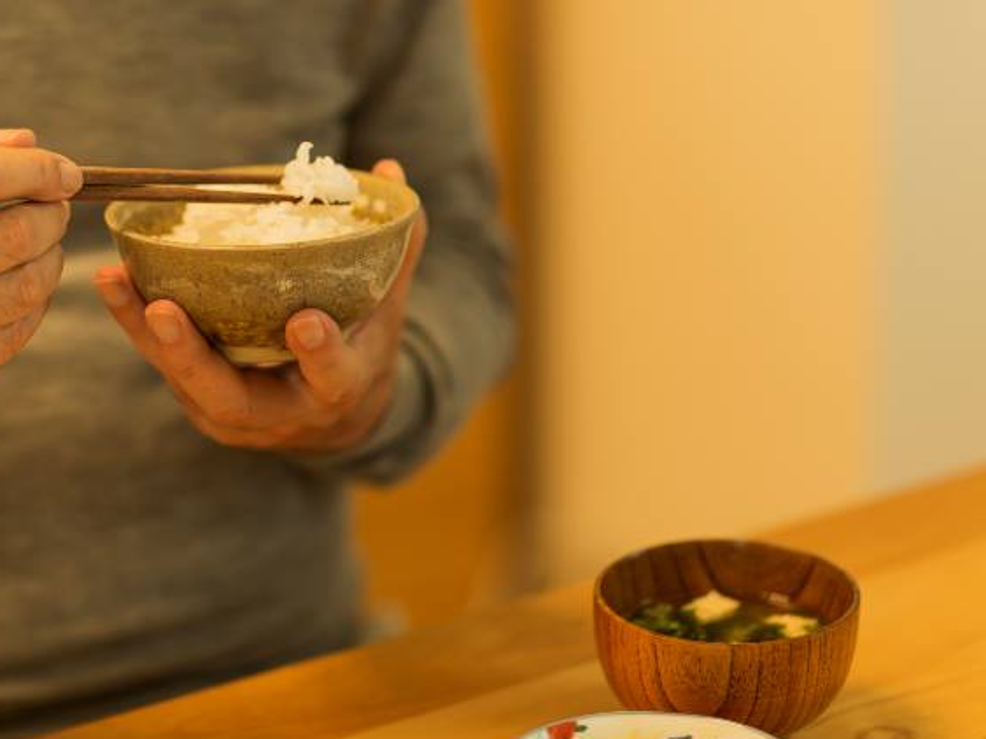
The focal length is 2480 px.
Which of these two is further from the camera: the surface at [107, 468], the ceramic bowl seen at [267, 272]?
the surface at [107, 468]
What depth would a depth sensor at the camera report for the chopsticks seen at [97, 181]?
95.8 centimetres
Estimate depth: the surface at [218, 492].
122.8 centimetres
What's the camera depth reading for the surface at [293, 484]?
125.7 centimetres
Would the surface at [447, 675] be more than 200 centimetres from the camera in this shot?
nope
